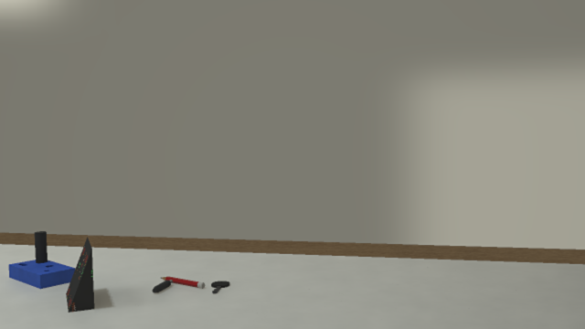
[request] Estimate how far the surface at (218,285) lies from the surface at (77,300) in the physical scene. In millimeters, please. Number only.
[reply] 194
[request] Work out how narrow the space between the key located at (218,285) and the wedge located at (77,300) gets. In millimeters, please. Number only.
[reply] 156
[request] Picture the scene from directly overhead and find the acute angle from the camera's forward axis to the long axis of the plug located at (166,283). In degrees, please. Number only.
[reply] 15
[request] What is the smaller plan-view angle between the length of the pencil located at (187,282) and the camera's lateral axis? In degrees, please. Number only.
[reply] 35
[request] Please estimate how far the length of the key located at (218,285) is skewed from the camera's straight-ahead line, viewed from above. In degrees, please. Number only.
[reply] 5
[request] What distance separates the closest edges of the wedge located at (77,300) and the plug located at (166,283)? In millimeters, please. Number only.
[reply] 79
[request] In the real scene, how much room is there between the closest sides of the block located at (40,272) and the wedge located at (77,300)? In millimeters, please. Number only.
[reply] 54
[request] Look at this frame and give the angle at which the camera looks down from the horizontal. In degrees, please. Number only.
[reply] 4
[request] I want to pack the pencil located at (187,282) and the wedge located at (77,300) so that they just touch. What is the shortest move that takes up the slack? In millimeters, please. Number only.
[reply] 104
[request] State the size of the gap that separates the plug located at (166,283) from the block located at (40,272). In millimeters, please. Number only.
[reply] 150
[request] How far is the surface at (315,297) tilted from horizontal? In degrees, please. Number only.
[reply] 0
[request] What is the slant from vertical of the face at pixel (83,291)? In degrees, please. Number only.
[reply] 0
